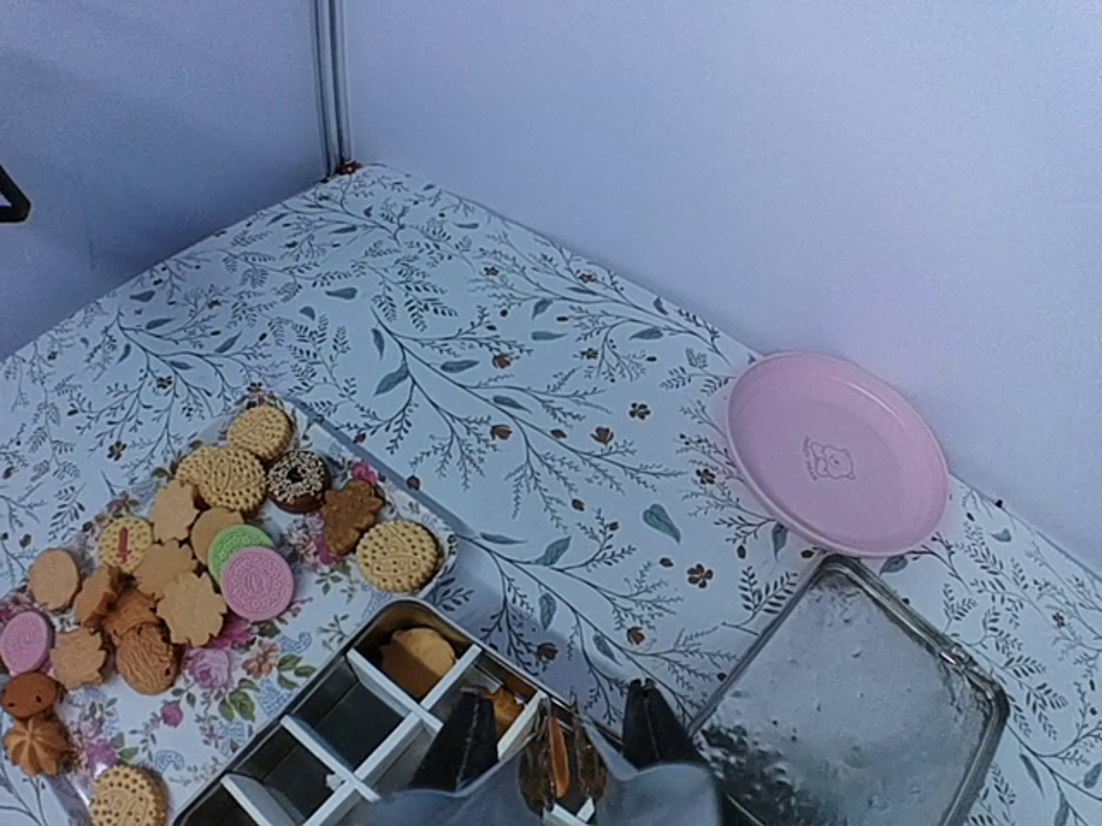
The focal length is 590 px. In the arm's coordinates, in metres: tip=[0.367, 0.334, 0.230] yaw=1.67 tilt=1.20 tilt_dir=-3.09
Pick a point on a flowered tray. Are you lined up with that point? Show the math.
Flowered tray: at (181, 732)
Where the gripper would land if lowered straight down: (517, 807)
Error right in the image ≈ -0.187 m
Error up in the image ≈ 0.016 m
Image right, in the arm's axes = (cos(yaw), sin(yaw)) = (cos(1.67), sin(1.67)) = (-0.099, 0.995)
Image up, in the arm's axes = (-sin(yaw), cos(yaw)) = (-0.995, -0.099)
Move = error right × image right + error up × image up = -0.187 × (-0.099, 0.995) + 0.016 × (-0.995, -0.099) = (0.003, -0.188) m
New position = tip + move = (0.367, 0.334) + (0.003, -0.188) = (0.370, 0.146) m
Distance to move = √(0.003² + (-0.188)²) = 0.188 m
Lined up (within 0.02 m)? 0.188 ≥ 0.02, so no
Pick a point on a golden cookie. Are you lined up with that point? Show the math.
Golden cookie: at (193, 611)
Where the gripper would land if lowered straight down: (517, 807)
Error right in the image ≈ -0.189 m
Error up in the image ≈ 0.085 m
Image right, in the arm's axes = (cos(yaw), sin(yaw)) = (cos(1.67), sin(1.67)) = (-0.099, 0.995)
Image up, in the arm's axes = (-sin(yaw), cos(yaw)) = (-0.995, -0.099)
Move = error right × image right + error up × image up = -0.189 × (-0.099, 0.995) + 0.085 × (-0.995, -0.099) = (-0.066, -0.196) m
New position = tip + move = (0.367, 0.334) + (-0.066, -0.196) = (0.301, 0.138) m
Distance to move = √((-0.066)² + (-0.196)²) = 0.207 m
Lined up (within 0.02 m)? 0.207 ≥ 0.02, so no
